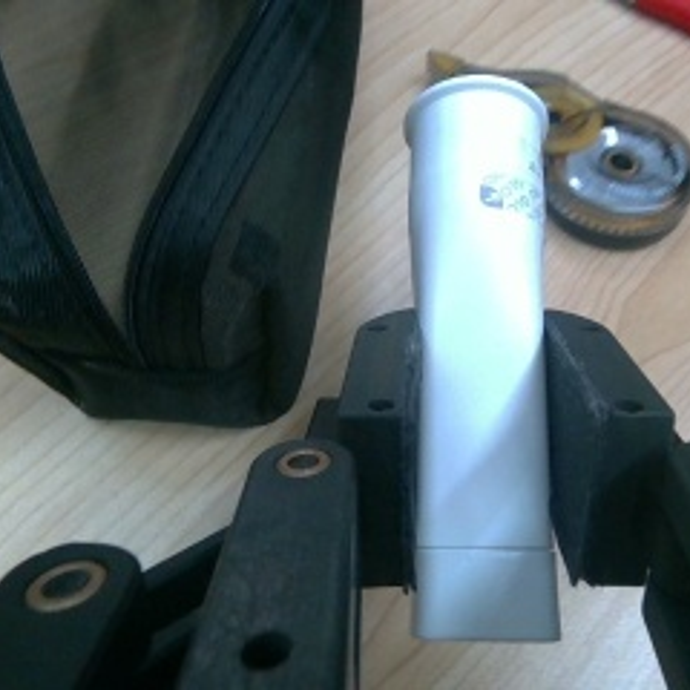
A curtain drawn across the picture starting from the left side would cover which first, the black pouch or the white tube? the black pouch
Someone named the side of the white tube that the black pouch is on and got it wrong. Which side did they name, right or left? right
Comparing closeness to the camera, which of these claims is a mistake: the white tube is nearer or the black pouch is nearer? the black pouch is nearer
